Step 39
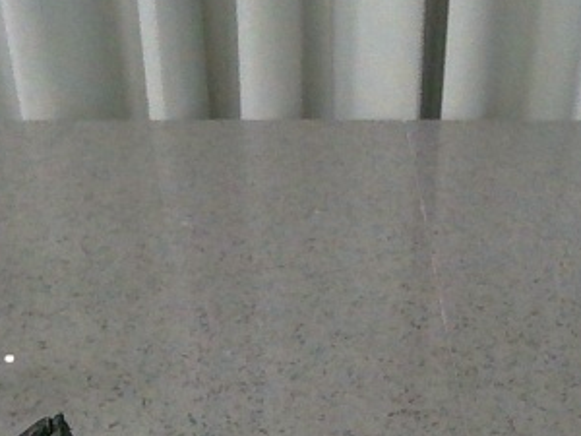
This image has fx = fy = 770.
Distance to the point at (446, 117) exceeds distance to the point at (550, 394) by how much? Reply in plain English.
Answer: I'd say 35.4 cm.
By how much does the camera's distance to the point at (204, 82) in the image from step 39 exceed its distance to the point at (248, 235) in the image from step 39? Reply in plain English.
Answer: The point at (204, 82) in the image from step 39 is farther by 21.9 cm.
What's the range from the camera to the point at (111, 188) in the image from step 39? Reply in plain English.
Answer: It's 56.5 cm away.
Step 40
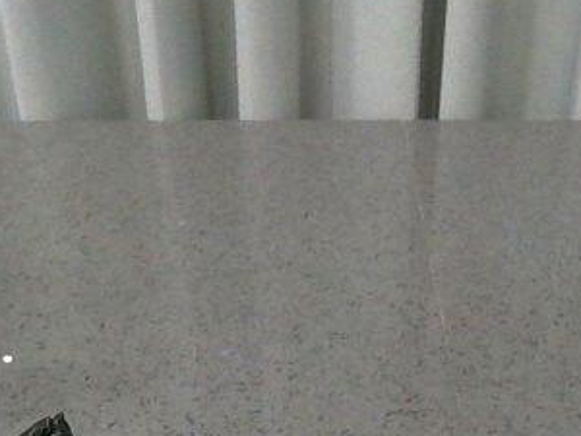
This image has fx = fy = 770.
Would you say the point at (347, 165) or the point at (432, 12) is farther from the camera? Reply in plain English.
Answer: The farther one is the point at (432, 12).
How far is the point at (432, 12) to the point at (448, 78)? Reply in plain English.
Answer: Straight line: 5.9 cm.
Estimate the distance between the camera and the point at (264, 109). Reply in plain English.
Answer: Around 70.9 cm.
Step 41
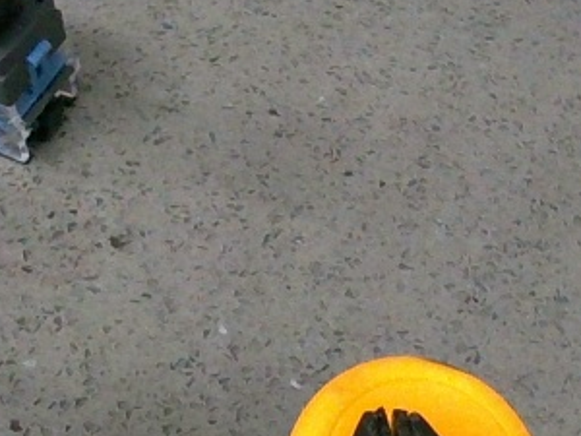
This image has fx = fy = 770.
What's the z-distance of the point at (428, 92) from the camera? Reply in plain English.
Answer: 26.2 cm or so.
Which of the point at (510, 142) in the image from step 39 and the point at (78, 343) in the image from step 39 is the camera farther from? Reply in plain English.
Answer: Probably the point at (510, 142) in the image from step 39.
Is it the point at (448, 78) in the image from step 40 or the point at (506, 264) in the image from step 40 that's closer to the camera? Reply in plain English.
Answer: The point at (506, 264) in the image from step 40, it seems.
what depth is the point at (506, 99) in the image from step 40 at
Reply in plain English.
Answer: Estimated at 71.5 cm.
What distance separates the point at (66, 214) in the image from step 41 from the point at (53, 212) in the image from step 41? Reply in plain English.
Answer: Roughly 0.4 cm.
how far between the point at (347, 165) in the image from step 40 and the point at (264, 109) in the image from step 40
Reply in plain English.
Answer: roughly 14.5 cm
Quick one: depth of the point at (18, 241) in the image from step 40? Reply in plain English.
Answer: About 49.4 cm.
